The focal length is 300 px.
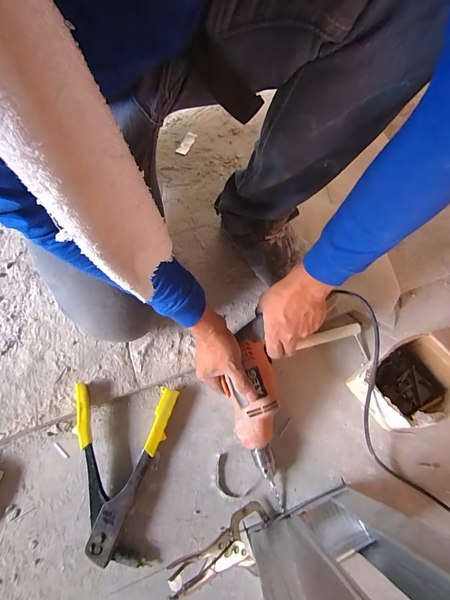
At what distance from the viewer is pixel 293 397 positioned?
512 mm

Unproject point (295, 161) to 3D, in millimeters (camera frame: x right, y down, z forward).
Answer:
(82, -163, 347)

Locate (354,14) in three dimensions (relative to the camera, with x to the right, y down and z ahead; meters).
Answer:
(0.090, -0.198, 0.206)

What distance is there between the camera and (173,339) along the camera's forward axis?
547 millimetres

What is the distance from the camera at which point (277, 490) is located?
464mm

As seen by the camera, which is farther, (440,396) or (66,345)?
(66,345)

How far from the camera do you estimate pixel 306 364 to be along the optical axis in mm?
527

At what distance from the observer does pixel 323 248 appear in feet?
1.180

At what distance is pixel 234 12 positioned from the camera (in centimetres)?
26.1

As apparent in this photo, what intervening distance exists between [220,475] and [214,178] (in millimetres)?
613

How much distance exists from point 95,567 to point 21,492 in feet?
0.519

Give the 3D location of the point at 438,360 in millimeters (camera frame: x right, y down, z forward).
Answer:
(340, 96, 473)

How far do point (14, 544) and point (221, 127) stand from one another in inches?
36.56

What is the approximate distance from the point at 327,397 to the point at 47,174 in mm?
504

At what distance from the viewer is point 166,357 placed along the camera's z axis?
1.755ft

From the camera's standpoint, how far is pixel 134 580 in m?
0.418

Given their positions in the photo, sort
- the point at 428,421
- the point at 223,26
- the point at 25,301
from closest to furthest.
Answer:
1. the point at 223,26
2. the point at 428,421
3. the point at 25,301

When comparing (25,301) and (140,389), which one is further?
(25,301)

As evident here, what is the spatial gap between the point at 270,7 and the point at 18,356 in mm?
603

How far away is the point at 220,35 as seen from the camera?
27.8 cm

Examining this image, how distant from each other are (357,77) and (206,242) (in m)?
0.422

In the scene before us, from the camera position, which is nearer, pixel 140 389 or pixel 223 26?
pixel 223 26

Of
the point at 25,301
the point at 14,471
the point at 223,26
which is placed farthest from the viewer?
the point at 25,301
